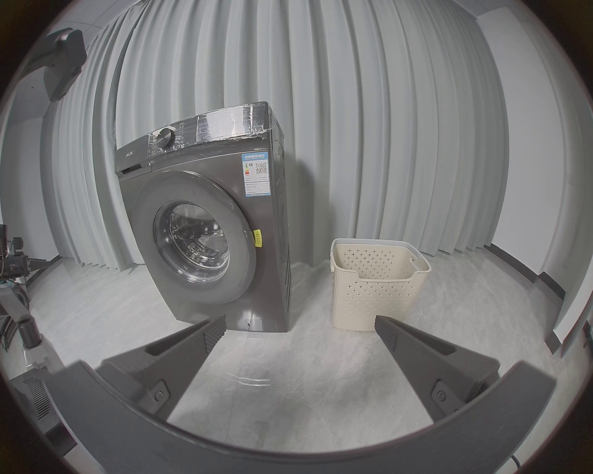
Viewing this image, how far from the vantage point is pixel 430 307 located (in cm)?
68.1

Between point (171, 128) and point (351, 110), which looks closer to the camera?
point (171, 128)

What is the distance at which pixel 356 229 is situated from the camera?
3.441 feet

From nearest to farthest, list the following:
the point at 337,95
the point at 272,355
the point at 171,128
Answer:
the point at 171,128 < the point at 272,355 < the point at 337,95

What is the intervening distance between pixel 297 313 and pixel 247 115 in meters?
0.82

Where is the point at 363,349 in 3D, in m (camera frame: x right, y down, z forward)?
(0.275, 0.469, 0.550)

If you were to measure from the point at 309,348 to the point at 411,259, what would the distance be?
58.6 centimetres

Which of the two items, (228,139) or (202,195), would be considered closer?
(228,139)

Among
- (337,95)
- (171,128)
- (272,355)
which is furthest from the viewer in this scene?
(337,95)

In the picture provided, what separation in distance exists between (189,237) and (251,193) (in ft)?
1.18

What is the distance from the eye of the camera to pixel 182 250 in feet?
1.83

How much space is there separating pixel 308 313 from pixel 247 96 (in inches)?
47.64

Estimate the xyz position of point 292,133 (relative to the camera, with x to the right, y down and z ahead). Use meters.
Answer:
(-0.025, -0.589, 0.820)

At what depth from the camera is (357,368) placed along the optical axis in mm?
481

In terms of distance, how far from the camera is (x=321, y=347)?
58.1cm

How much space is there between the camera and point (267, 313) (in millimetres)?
588

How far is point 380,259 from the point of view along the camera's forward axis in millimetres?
724

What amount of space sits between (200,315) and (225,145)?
703 millimetres

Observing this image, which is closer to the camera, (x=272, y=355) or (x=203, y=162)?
(x=203, y=162)

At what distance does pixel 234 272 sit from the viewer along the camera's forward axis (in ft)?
1.67

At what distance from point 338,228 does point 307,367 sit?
817 mm

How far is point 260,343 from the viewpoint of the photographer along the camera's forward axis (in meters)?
0.61

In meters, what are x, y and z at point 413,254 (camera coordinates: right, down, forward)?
(0.515, 0.078, 0.610)
